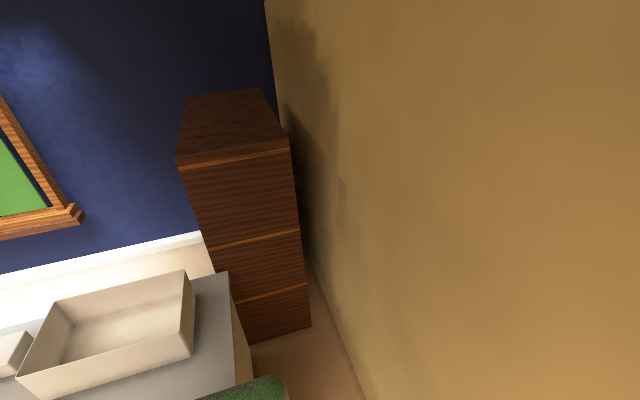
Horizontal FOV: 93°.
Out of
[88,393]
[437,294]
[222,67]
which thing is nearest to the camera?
[437,294]

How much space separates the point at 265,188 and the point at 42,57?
6.256 ft

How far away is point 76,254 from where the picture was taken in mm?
2844

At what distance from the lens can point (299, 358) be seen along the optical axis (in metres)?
2.020

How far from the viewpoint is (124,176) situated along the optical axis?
2.607 metres

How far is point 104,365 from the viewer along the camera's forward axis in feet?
3.786

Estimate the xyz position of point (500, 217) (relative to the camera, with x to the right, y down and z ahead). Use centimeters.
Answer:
(30.3, 2.9, 51.4)

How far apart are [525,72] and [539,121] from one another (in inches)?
2.75

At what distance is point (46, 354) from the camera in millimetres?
1228

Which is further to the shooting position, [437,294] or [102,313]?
[102,313]

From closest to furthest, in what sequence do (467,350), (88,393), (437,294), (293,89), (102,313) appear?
(467,350), (437,294), (88,393), (102,313), (293,89)

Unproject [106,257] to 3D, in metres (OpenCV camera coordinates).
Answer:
(-1.983, 0.534, 2.840)

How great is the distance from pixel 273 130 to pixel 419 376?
1.171m

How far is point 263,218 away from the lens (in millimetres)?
1594

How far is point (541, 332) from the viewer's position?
48.3 centimetres

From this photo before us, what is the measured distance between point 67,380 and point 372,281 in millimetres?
1204

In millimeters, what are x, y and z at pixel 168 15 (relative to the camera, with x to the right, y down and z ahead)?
(-1056, -1286, 2130)

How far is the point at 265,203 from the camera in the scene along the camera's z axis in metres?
1.550

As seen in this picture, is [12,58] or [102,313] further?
[12,58]

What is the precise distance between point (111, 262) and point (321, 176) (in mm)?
2420

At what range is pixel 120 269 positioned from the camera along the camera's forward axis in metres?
2.810

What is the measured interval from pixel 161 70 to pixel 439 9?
7.609 feet

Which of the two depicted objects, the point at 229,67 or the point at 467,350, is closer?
the point at 467,350
